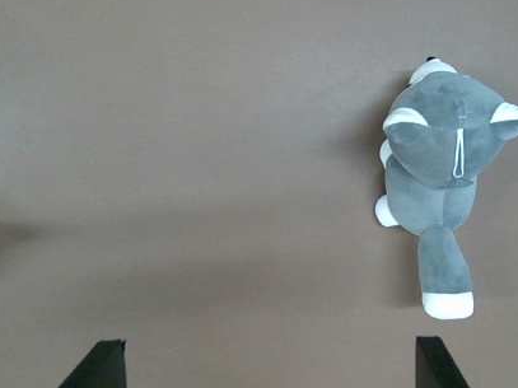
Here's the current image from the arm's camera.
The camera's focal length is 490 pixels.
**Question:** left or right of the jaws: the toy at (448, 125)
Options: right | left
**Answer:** right

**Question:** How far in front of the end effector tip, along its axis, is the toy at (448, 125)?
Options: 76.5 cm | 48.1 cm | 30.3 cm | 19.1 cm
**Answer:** 30.3 cm

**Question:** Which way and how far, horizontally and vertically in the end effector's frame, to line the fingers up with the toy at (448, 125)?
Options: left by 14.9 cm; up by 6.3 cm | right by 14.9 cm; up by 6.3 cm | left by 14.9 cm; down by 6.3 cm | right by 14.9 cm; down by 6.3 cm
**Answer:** right by 14.9 cm; up by 6.3 cm

